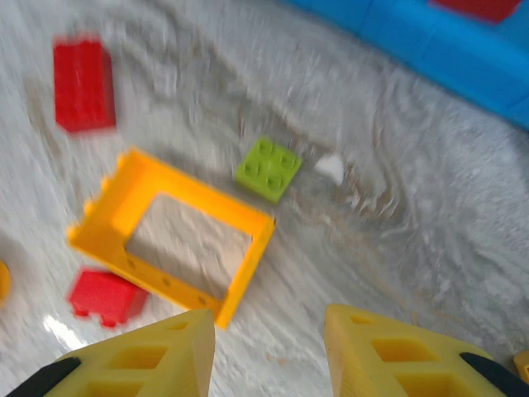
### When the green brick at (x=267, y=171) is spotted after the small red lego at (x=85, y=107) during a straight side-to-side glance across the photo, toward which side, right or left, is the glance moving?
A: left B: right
B

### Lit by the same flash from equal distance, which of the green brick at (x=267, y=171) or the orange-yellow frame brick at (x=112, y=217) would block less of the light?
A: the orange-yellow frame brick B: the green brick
B

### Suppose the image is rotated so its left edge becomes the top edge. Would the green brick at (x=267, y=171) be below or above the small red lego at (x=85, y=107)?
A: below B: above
A

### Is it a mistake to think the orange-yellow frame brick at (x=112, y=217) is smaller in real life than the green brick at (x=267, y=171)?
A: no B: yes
B

